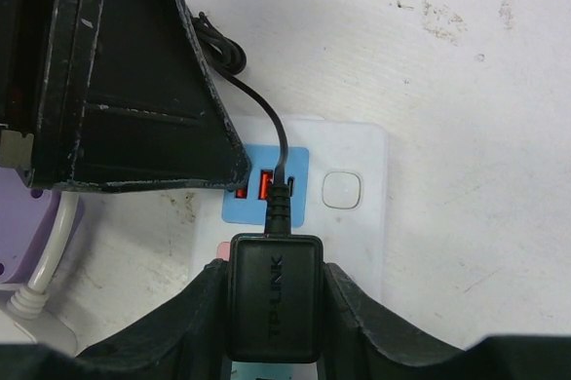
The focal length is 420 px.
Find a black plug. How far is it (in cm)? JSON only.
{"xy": [275, 264], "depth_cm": 11.7}
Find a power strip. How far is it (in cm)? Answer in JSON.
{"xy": [338, 150], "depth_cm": 17.2}
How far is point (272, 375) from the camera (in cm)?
15.7
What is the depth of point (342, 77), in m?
0.21
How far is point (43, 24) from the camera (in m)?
0.10
